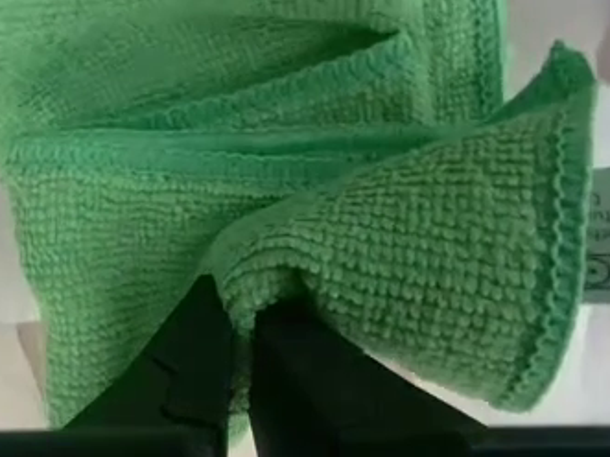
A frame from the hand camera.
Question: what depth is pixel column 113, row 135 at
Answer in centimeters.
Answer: About 11.4 cm.

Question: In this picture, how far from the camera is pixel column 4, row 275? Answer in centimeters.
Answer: Maybe 13.4 cm.

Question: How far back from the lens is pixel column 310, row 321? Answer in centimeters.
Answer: The depth is 8.7 cm.

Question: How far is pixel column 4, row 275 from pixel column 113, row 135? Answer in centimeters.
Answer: My estimate is 5.0 cm.

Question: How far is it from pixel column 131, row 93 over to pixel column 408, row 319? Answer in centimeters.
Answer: Roughly 6.8 cm in a straight line.

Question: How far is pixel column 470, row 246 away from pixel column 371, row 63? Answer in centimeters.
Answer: Around 4.3 cm.

